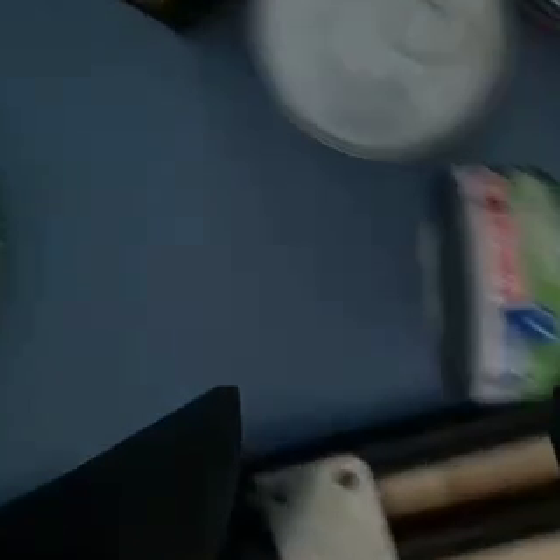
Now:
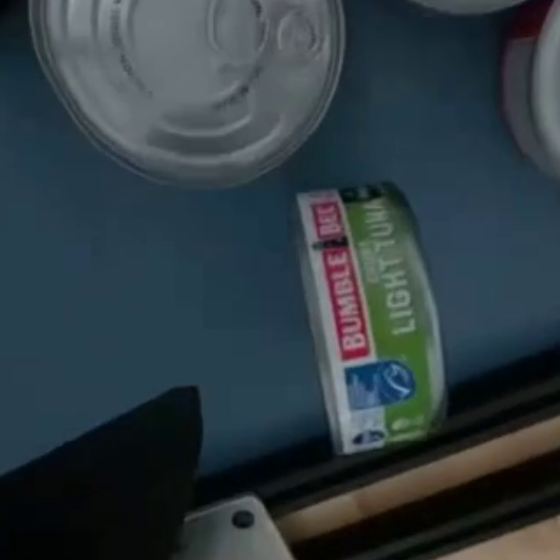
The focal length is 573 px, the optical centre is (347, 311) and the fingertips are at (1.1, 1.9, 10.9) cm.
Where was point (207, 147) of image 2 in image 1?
[381, 118]
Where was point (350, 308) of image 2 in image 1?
[506, 254]
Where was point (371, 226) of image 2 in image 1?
[525, 192]
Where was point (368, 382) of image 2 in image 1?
[517, 322]
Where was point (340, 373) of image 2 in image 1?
[491, 310]
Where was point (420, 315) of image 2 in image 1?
out of view
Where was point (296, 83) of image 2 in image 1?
[465, 71]
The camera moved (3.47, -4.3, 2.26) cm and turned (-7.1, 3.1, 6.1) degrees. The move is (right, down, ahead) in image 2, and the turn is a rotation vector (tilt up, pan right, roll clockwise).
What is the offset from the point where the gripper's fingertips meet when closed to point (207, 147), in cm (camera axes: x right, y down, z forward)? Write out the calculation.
In image 1: (381, 118)
Lens distortion: small
With the camera's turn undone = (381, 118) rotated by (7.1, -3.1, -6.1) degrees = (325, 34)
Shift in x = 325 - 207 = 118 px
Pixels from centre = 325 - 347 = -22 px
Depth = (focal length * move right - pixels from centre * move ahead) / shift = (573 * 3.47 - (-22) * 2.26) / 118 = (1988.31 - (-49.72)) / 118 = 2038.03 / 118 = 17.3 cm
Right of the camera = (x - centre x) * depth / focal length = (207 - 347) * 17.3 / 573 = -4.2 cm
Down from the camera = (y - centre y) * depth / focal length = (147 - 311) * 17.3 / 573 = -5.0 cm
From the fingertips = (right, down, depth) - fingertips = (-4.2, -5.0, 17.3) - (1.1, 1.9, 10.9) = (-5.3, -6.9, 6.4) cm
Is that point where the fingertips would close? no
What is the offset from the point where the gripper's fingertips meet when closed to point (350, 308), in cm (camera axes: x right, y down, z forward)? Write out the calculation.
In image 1: (506, 254)
Lens distortion: small
With the camera's turn undone = (506, 254) rotated by (7.1, -3.1, -6.1) degrees = (465, 167)
Shift in y = 167 - 308 = -141 px
Pixels from centre = 167 - 311 = -144 px
Depth = (focal length * move down - pixels from centre * move ahead) / shift = (573 * (-4.3) - (-144) * 2.26) / (-141) = (-2463.9 - (-325.44)) / (-141) = -2138.46 / (-141) = 15.2 cm
Right of the camera = (x - centre x) * depth / focal length = (350 - 347) * 15.2 / 573 = 0.1 cm
Down from the camera = (y - centre y) * depth / focal length = (308 - 311) * 15.2 / 573 = -0.1 cm
From the fingertips = (right, down, depth) - fingertips = (0.1, -0.1, 15.2) - (1.1, 1.9, 10.9) = (-1.0, -2.0, 4.3) cm
Is that point where the fingertips would close? no
